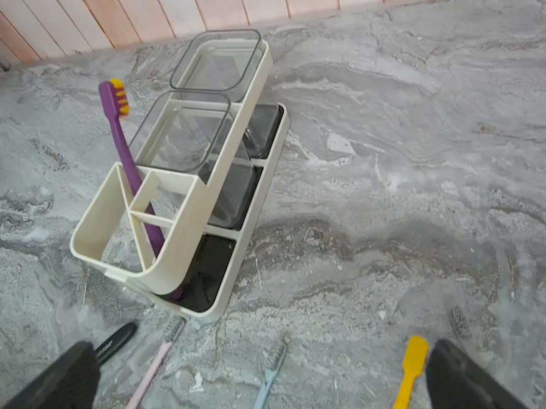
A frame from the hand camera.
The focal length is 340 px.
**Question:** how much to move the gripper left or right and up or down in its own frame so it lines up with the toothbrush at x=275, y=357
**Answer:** 0.007 metres to the right, 0.156 metres down

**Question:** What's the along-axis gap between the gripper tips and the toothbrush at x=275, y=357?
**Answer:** approximately 0.115 metres

